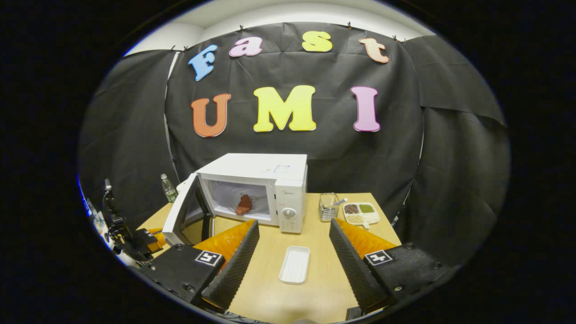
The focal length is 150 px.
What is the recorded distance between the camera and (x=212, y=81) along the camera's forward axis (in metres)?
0.76

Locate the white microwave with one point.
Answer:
(265, 187)

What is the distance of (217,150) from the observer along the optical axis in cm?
91.3

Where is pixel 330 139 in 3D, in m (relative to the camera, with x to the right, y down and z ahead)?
(0.242, -0.142, 0.788)

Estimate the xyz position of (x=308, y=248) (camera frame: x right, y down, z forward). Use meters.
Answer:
(0.063, 0.304, 0.370)

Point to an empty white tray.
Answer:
[294, 264]

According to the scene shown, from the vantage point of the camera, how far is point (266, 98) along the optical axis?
0.78m

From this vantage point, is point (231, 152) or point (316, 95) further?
point (231, 152)

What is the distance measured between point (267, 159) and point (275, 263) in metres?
0.47

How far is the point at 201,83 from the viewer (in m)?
0.77

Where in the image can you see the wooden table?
(311, 252)

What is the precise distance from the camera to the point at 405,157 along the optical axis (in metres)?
0.71

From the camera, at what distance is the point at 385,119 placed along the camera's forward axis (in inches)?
26.77

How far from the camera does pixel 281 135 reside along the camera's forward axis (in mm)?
831

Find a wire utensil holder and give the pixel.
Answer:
[328, 207]

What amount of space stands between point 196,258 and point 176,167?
1.34 m

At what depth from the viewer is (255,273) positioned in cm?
29.5

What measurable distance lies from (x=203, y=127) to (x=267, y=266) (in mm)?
994

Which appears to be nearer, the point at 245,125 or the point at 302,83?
the point at 302,83

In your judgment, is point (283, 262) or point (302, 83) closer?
point (283, 262)

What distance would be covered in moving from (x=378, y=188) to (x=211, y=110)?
4.157 feet
